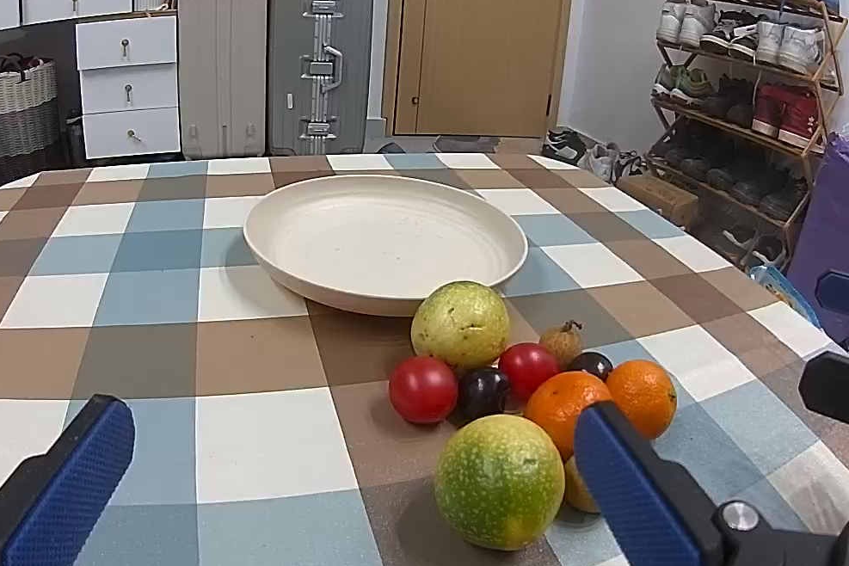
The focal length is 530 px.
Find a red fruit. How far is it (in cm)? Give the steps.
Position in the image: (421, 390)
Opposite edges: (389, 390), (458, 390)
Apparent size = 458 - 389 = 69 px
True size ≈ 3.1 cm
Depth = focal length * true size / apparent size = 530 * 3.1 / 69 = 23.8 cm
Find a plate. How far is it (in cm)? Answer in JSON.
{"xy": [350, 242], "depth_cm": 39.5}
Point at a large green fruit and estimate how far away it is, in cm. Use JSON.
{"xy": [498, 479], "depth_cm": 15.8}
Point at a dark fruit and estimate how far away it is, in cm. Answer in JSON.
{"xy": [484, 390], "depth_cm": 23.1}
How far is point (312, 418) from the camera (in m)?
0.237
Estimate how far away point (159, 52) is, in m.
1.563
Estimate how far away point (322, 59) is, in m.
1.681
